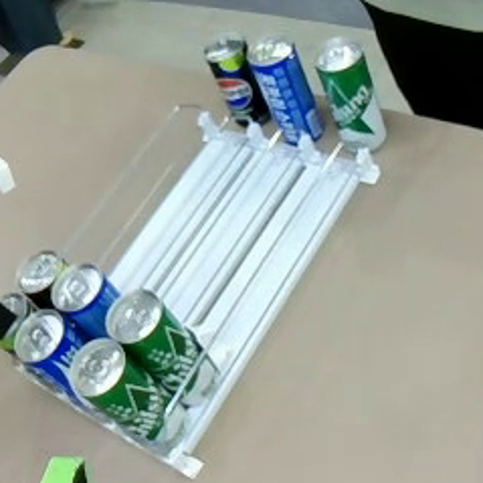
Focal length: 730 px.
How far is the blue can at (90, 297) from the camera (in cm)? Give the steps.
Physical span: about 4.8 cm
Edge pixels: (69, 321), (106, 281)
Span in pixels = sqrt((106 - 69)^2 + (321 - 281)^2) = 54 px
Depth = focal length * physical span / span in pixels = 730 * 4.8 / 54 = 64.9 cm
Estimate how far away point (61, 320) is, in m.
0.608
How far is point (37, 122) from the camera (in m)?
1.041
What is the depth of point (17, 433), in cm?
72.4
